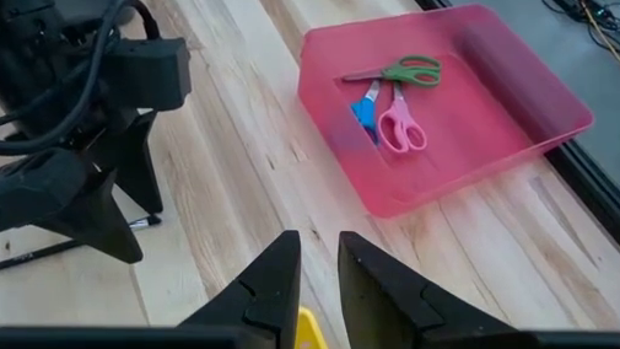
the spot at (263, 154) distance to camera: 375 millimetres
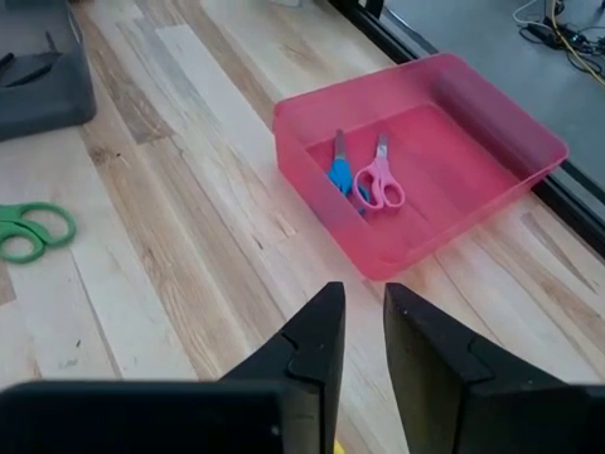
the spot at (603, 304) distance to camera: 385 millimetres
